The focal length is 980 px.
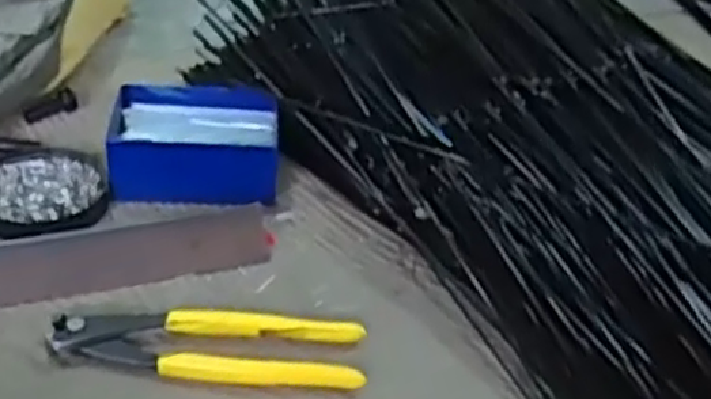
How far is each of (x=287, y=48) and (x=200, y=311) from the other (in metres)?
0.249

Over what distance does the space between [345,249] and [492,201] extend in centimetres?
9.5

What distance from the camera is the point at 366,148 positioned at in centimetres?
63.6

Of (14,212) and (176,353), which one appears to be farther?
(14,212)

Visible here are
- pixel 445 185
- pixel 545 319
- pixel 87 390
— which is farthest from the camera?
pixel 445 185

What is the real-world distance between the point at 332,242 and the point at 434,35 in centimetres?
18.1

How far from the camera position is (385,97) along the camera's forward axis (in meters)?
0.652

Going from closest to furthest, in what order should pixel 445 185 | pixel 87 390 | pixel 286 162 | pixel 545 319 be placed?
1. pixel 87 390
2. pixel 545 319
3. pixel 445 185
4. pixel 286 162

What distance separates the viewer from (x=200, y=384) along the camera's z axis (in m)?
0.495

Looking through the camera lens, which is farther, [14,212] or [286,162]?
[286,162]

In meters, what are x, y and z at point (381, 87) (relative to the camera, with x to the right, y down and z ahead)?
(0.017, -0.075, 0.660)

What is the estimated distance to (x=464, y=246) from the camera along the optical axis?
0.578 m

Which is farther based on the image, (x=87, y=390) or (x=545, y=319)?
(x=545, y=319)

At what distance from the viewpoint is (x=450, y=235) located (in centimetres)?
58.2

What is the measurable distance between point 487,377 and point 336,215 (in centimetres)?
17.0

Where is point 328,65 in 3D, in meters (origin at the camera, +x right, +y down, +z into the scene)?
(-0.019, -0.092, 0.677)

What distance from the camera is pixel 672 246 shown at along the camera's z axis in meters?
0.530

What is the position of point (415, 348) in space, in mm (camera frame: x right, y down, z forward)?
(33, 82, 537)

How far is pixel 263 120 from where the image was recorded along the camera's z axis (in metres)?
0.666

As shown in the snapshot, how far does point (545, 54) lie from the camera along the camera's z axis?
2.165 feet

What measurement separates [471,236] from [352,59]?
0.171m

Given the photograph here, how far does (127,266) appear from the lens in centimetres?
56.7

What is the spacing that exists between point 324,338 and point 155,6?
0.501 meters
